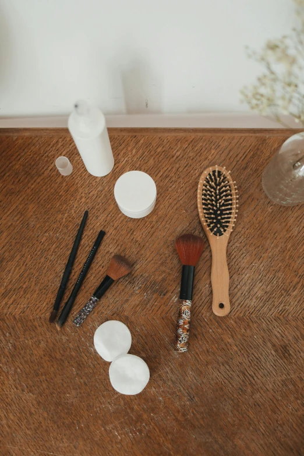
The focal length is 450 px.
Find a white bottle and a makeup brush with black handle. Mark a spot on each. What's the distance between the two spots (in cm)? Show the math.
White bottle: at (91, 138), depth ≈ 58.3 cm
Makeup brush with black handle: at (188, 262), depth ≈ 66.2 cm
Gap in the image plane ≈ 21.1 cm
Depth gap = 66.2 − 58.3 = 7.9 cm
Distance = √(gap in the image plane² + depth gap²) = √(21.1² + 7.9²) = 22.5 cm
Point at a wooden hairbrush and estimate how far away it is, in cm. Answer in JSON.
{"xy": [218, 228], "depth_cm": 67.4}
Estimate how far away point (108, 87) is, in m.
0.69
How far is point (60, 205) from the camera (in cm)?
70.5
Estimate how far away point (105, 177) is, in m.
0.71
